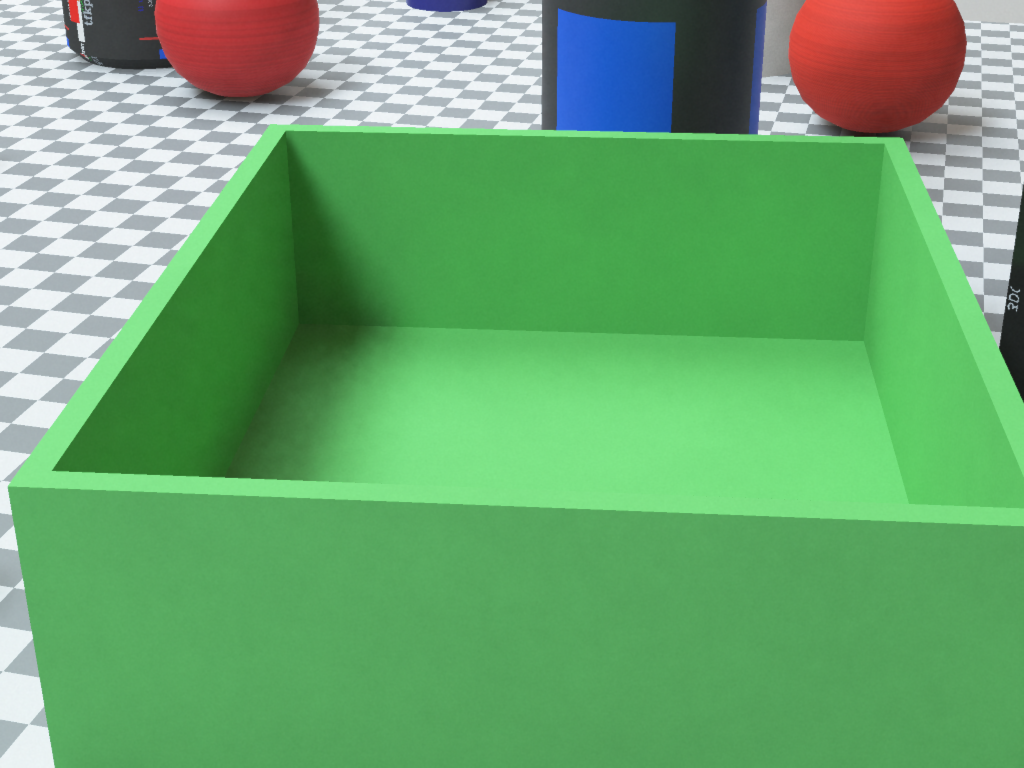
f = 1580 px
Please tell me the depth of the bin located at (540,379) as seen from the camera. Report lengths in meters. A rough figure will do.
0.43
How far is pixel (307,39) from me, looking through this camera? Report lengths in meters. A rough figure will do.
0.66
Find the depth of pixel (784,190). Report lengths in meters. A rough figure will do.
0.43
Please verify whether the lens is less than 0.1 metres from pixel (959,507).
No.
